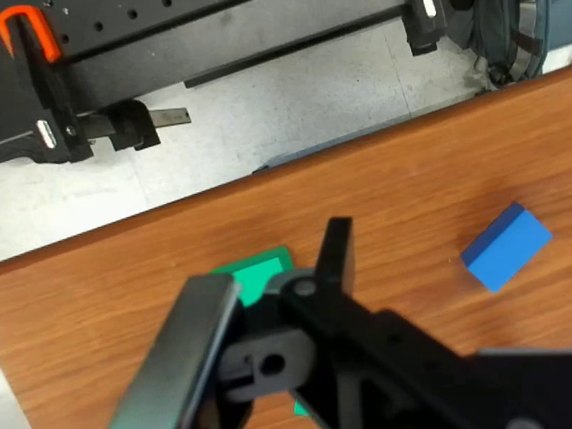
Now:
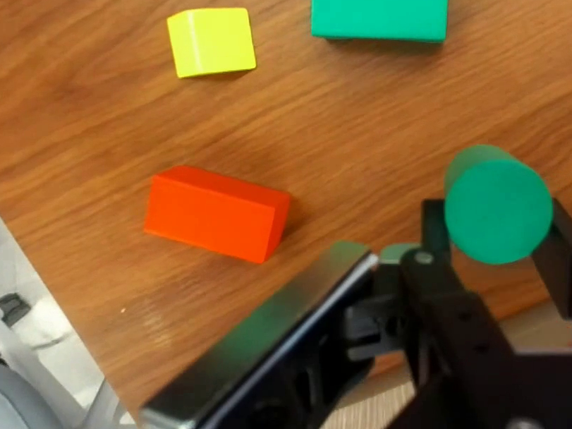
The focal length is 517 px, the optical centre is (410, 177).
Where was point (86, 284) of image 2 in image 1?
out of view
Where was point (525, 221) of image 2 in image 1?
out of view
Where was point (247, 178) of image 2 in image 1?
out of view
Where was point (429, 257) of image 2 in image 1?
on the gripper
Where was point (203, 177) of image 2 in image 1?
out of view
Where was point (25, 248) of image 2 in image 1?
out of view
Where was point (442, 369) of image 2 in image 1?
on the gripper
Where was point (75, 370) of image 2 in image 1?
out of view
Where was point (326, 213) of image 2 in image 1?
out of view
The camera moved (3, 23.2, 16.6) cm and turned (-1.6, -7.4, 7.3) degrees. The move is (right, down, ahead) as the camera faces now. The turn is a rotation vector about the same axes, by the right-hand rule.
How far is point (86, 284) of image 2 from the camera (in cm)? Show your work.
Same point in image 1: out of view, so can't triangulate
Depth by eye: about 29.0 cm
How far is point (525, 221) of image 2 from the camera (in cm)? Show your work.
Same point in image 1: out of view, so can't triangulate
Depth by eye: about 14.8 cm
